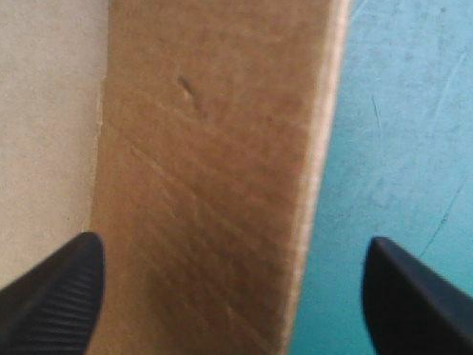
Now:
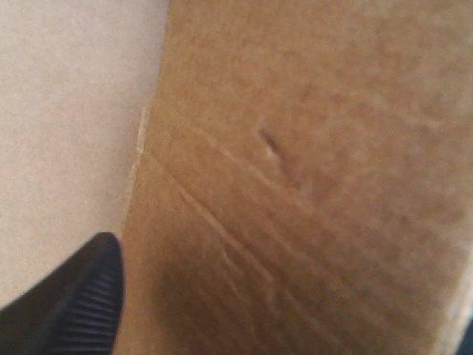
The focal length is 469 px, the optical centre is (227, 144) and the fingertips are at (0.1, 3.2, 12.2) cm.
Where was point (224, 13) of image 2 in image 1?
out of view
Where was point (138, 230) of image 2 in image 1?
[104, 192]
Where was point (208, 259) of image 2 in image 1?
[154, 198]
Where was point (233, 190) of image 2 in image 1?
[165, 134]
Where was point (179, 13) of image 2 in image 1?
out of view
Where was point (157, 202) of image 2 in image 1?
[115, 163]
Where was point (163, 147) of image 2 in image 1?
[116, 113]
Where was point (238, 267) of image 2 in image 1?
[174, 197]
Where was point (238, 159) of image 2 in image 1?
[166, 106]
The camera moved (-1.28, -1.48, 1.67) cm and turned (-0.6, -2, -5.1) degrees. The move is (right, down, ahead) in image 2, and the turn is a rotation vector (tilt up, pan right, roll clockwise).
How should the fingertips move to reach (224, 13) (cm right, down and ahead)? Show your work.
Same point in image 1: out of view, so can't triangulate
Depth ≈ 11.7 cm
Right of the camera = (x - centre x) × depth / focal length = (224 - 227) × 11.7 / 469 = -0.1 cm
Down from the camera = (y - centre y) × depth / focal length = (13 - 144) × 11.7 / 469 = -3.3 cm
Offset = (right, down, depth) - fingertips = (-0.1, -3.3, 11.7) - (0.1, 3.2, 12.2) = (-0.2, -6.5, -0.5) cm
Is that point where the fingertips would close? no
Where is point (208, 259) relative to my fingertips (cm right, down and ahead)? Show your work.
Same point in image 1: (154, 198)
Lens distortion: small
Without the rotation = (154, 198) rotated by (0.6, 2, 5.1) degrees = (166, 187)
Disparity in y = 187 - 259 = -72 px
Pixels from centre = 187 - 144 = 43 px
Depth = (focal length × move down - pixels from centre × move ahead) / disparity = (469 × (-1.48) - 43 × 1.67) / (-72) = (-694.12 - 71.81) / (-72) = -765.93 / (-72) = 10.6 cm
Right of the camera = (x - centre x) × depth / focal length = (208 - 227) × 10.6 / 469 = -0.4 cm
Down from the camera = (y - centre y) × depth / focal length = (259 - 144) × 10.6 / 469 = 2.6 cm
Offset = (right, down, depth) - fingertips = (-0.4, 2.6, 10.6) - (0.1, 3.2, 12.2) = (-0.5, -0.6, -1.6) cm
Is that point where the fingertips would close? maybe
